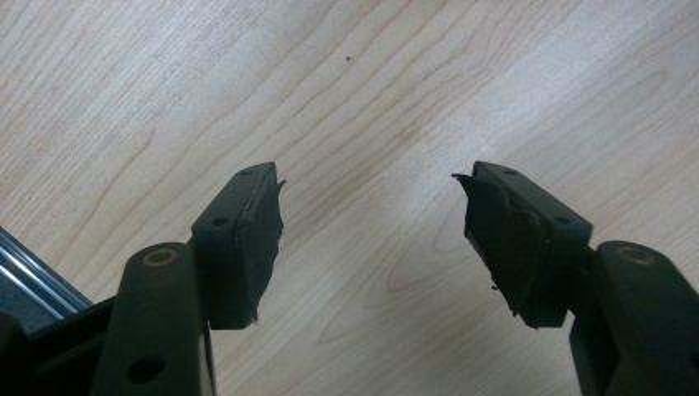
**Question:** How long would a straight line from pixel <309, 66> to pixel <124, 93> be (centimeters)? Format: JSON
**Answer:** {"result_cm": 8.0}

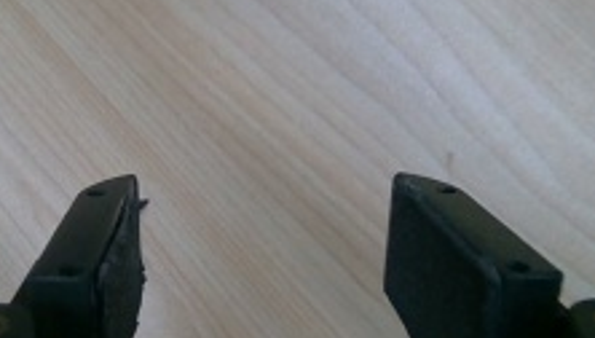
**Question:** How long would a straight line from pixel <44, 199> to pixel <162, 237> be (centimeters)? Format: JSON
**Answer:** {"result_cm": 3.9}

